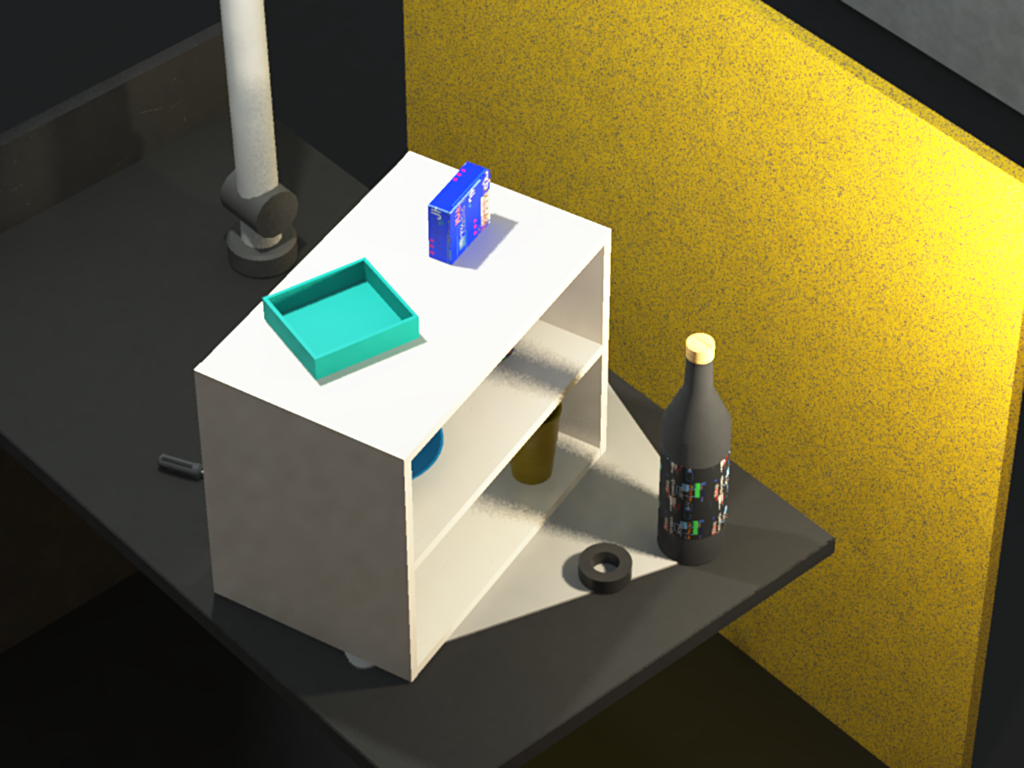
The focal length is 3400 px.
* **sensor-to-screwdriver at (180, 465) distance:** 3.89 meters
* **line length the bottle at (694, 463) to the box at (458, 213):** 0.37 meters
* **range the screwdriver at (180, 465) to the spot at pixel (355, 581):** 0.37 meters
* **the box at (458, 213) depth:** 3.62 meters
* **the spot at pixel (298, 455) camera depth:** 3.53 meters
* **greater camera distance (the spot at pixel (26, 557), the bottle at (694, 463)):** The spot at pixel (26, 557)
* **distance camera to the spot at pixel (684, 534):** 3.76 meters
* **extra camera distance the spot at pixel (783, 603) compared to the spot at pixel (396, 625):** 0.89 meters
